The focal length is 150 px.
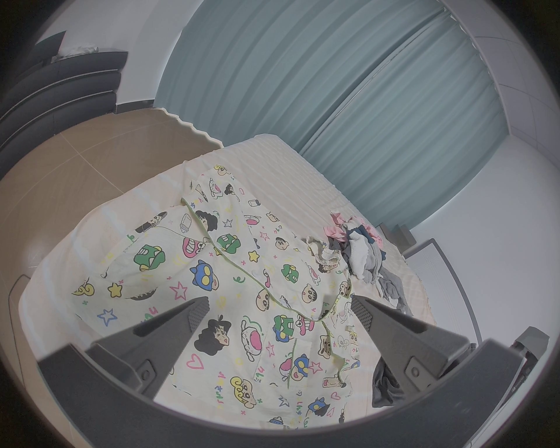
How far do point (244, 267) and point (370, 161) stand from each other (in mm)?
1500

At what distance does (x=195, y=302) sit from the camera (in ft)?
0.253

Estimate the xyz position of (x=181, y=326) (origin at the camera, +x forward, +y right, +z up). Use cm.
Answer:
(5.9, -5.0, -5.2)

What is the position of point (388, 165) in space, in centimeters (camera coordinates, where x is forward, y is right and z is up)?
(121.6, 106.7, 56.3)

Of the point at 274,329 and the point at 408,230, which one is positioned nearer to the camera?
the point at 274,329

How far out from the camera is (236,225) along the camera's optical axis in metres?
0.307

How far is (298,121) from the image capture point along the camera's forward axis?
44.65 inches

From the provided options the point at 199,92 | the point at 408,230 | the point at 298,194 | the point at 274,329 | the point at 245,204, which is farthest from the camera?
the point at 408,230

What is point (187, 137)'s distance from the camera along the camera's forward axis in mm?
1126

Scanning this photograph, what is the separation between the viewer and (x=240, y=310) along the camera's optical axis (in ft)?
0.715

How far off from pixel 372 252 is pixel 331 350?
0.449 m

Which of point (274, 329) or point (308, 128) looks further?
point (308, 128)

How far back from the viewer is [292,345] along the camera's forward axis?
23.4 centimetres

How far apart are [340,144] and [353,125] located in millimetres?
201

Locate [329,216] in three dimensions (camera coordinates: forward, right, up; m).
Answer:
(0.718, 0.244, 0.035)

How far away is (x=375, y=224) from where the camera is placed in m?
1.686

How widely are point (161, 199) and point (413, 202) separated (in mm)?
2145

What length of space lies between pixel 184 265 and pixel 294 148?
1.334 m

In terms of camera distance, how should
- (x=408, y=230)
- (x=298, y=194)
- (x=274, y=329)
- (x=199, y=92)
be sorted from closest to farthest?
(x=274, y=329) < (x=298, y=194) < (x=199, y=92) < (x=408, y=230)

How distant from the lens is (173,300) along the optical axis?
0.496 ft

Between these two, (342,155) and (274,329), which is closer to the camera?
(274,329)

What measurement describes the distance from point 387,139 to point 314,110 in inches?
27.88

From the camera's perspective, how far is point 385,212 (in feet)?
5.088
